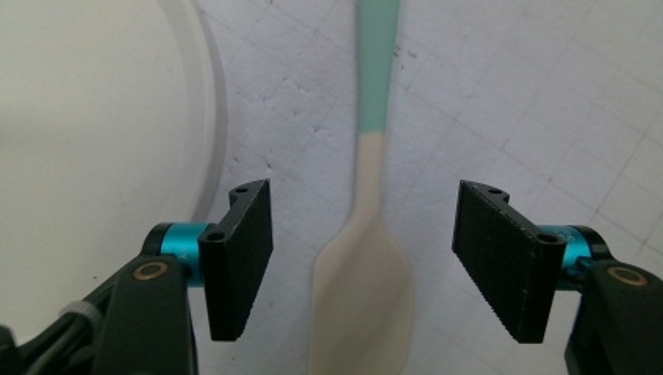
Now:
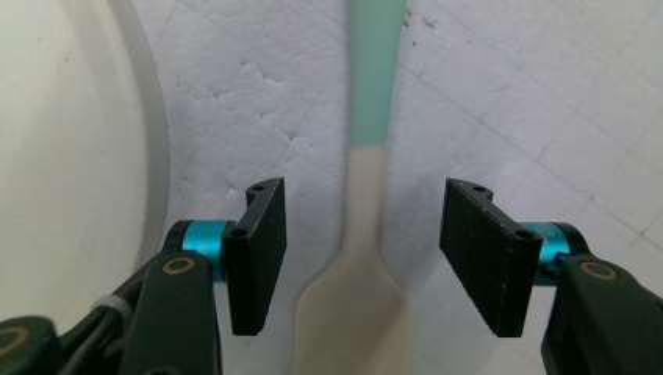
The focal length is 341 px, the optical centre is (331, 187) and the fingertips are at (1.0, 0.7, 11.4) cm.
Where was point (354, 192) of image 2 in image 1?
[362, 170]
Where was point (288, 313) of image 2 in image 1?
[307, 275]
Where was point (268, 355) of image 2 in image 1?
[288, 315]
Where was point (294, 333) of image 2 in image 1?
[311, 295]
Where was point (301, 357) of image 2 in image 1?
[316, 317]
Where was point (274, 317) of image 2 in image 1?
[294, 280]
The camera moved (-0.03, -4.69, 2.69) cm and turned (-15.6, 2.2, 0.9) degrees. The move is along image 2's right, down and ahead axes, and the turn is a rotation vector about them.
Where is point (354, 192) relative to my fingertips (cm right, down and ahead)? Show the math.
Same point in image 1: (362, 170)
Lens distortion: small
With the camera's turn undone = (362, 170) rotated by (15.6, -2.2, -0.9) degrees = (349, 73)
Shift in y = 73 - 192 = -119 px
Pixels from centre = 73 - 187 = -114 px
Depth = (focal length * move down - pixels from centre * move ahead) / shift = (341 * (-4.69) - (-114) * 2.69) / (-119) = (-1599.29 - (-306.66)) / (-119) = -1292.63 / (-119) = 10.9 cm
Right of the camera = (x - centre x) * depth / focal length = (354 - 331) * 10.9 / 341 = 0.7 cm
Down from the camera = (y - centre y) * depth / focal length = (192 - 187) * 10.9 / 341 = 0.2 cm
From the fingertips = (right, down, depth) - fingertips = (0.7, 0.2, 10.9) - (1.0, 0.7, 11.4) = (-0.3, -0.5, -0.5) cm
Would the fingertips close on that exact spot? yes
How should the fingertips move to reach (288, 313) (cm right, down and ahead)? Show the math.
Same point in image 1: (307, 275)
Lens distortion: small
With the camera's turn undone = (307, 275) rotated by (15.6, -2.2, -0.9) degrees = (295, 181)
Shift in y = 181 - 313 = -132 px
Pixels from centre = 181 - 187 = -6 px
Depth = (focal length * move down - pixels from centre * move ahead) / shift = (341 * (-4.69) - (-6) * 2.69) / (-132) = (-1599.29 - (-16.14)) / (-132) = -1583.15 / (-132) = 12.0 cm
Right of the camera = (x - centre x) * depth / focal length = (288 - 331) * 12.0 / 341 = -1.5 cm
Down from the camera = (y - centre y) * depth / focal length = (313 - 187) * 12.0 / 341 = 4.4 cm
From the fingertips = (right, down, depth) - fingertips = (-1.5, 4.4, 12.0) - (1.0, 0.7, 11.4) = (-2.5, 3.7, 0.6) cm
Would the fingertips close on that exact spot? no
